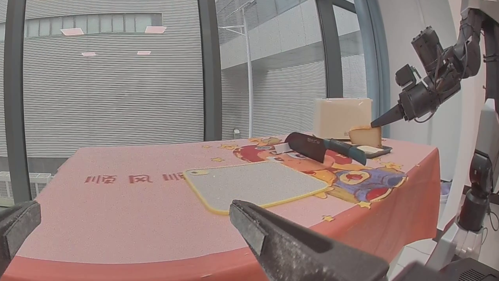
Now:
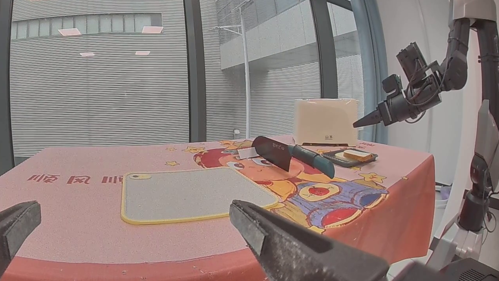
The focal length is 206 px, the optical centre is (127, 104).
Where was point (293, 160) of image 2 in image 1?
[327, 152]
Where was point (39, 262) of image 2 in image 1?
[165, 264]
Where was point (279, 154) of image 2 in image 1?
[313, 148]
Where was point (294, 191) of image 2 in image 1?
[335, 177]
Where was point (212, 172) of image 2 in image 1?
[259, 165]
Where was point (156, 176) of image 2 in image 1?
[212, 172]
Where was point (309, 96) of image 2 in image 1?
[316, 96]
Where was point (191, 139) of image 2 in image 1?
[205, 137]
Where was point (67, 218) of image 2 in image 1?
[158, 217]
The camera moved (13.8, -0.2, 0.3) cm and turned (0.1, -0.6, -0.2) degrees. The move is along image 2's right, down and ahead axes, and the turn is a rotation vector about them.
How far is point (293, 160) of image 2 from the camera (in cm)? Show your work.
Same point in image 1: (327, 152)
Lens distortion: too large to triangulate
Depth ≈ 45.0 cm
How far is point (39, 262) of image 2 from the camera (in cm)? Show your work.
Same point in image 1: (165, 264)
Lens distortion: too large to triangulate
Depth ≈ 18.0 cm
